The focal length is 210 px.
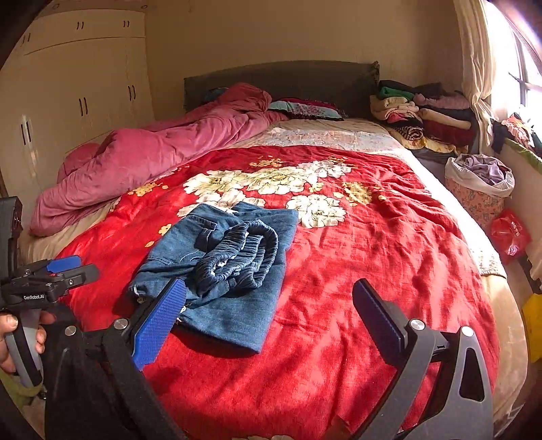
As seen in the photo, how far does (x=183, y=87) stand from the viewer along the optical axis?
2070 millimetres

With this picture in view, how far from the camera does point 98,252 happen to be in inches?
12.33

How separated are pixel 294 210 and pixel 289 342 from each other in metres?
0.210

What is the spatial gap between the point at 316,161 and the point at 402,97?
138.0cm

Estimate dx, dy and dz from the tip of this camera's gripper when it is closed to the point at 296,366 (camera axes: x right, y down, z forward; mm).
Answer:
(25, 100, 33)

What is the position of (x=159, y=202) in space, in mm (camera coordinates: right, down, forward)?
(-258, -47, 440)

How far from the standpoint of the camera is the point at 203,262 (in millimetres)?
207

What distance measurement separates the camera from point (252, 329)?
18.1cm

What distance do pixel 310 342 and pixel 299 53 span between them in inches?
93.87

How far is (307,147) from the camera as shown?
71.8cm

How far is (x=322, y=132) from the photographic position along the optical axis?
991 mm

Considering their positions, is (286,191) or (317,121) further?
(317,121)

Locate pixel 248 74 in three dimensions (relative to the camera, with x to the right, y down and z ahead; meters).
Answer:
(-0.213, -1.568, 1.784)

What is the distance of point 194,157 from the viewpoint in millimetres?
747

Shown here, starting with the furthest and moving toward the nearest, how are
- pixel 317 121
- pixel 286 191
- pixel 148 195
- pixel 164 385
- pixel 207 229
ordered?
pixel 317 121, pixel 148 195, pixel 286 191, pixel 207 229, pixel 164 385

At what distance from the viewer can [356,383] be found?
13.8 centimetres

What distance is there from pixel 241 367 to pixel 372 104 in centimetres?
209.7

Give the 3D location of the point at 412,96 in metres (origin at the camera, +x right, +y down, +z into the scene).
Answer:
(1.177, -1.036, 1.158)

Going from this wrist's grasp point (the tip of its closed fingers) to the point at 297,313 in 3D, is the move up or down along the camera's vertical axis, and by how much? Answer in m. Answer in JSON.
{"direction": "down", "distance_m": 0.063}

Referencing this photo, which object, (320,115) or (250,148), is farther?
(320,115)

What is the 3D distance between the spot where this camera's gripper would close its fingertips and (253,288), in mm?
111

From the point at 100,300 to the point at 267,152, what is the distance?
65.5 centimetres

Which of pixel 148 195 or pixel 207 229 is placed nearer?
pixel 207 229

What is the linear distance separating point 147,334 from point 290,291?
0.186m

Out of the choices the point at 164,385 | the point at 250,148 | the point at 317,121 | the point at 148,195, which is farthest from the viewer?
the point at 317,121

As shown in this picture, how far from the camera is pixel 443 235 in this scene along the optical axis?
10.32 inches

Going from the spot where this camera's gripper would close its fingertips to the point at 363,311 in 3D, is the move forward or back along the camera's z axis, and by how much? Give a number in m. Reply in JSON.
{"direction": "back", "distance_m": 0.035}
